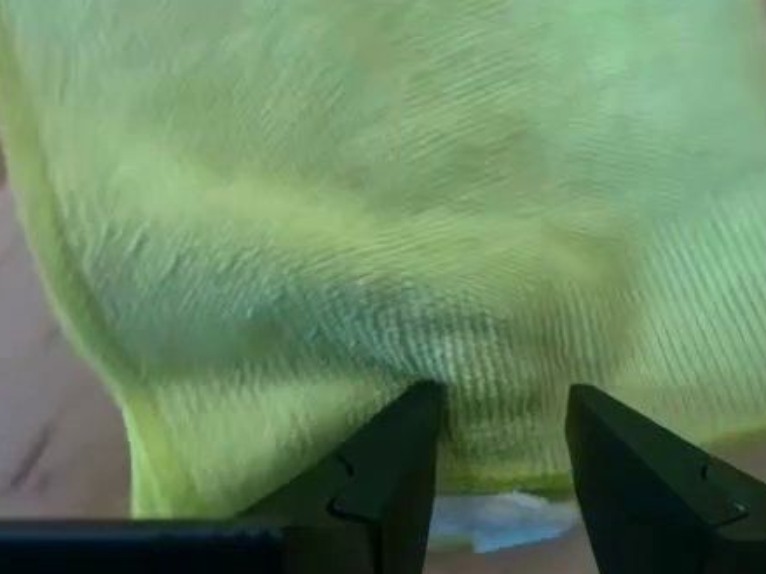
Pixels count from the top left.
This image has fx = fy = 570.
the lime-green towel located at <370, 192> alignment move from the tool axis: 1.1 in to the left and 1.6 in up
the lime-green towel located at <370, 192> distance along gripper axis: 0.7 in
